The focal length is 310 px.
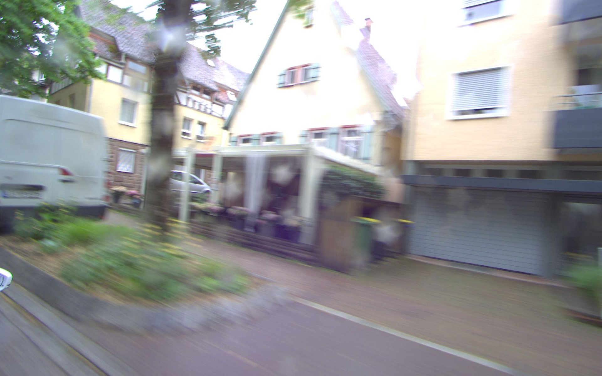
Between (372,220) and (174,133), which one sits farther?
(372,220)

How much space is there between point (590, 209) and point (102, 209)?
1195 centimetres

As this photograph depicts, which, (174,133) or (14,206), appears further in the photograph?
(14,206)

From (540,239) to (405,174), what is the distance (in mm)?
3940

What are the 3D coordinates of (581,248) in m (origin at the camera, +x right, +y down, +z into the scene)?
(7.48, 1.35, 8.29)

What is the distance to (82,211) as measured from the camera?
6.10 m

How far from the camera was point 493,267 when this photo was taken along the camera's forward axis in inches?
346

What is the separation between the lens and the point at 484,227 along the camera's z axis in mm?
8959

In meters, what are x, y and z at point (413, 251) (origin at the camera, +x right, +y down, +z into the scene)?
(3.58, 1.71, 10.00)

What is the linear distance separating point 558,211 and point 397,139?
549 cm

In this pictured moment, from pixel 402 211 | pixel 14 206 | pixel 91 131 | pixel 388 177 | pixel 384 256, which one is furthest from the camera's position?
pixel 388 177

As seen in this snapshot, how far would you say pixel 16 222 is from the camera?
17.1 ft

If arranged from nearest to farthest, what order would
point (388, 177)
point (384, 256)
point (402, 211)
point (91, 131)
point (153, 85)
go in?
point (153, 85) → point (91, 131) → point (384, 256) → point (402, 211) → point (388, 177)

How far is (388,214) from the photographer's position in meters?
8.84

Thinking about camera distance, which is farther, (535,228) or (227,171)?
(227,171)

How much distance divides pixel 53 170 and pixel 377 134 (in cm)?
893

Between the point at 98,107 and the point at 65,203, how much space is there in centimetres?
1254

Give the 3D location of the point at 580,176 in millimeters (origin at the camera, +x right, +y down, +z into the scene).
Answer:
(7549, -525, 8397)

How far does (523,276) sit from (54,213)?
1081 centimetres

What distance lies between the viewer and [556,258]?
7897 mm

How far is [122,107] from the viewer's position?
1721cm

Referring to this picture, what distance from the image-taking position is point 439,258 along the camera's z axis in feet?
31.4

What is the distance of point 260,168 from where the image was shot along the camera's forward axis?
312 inches
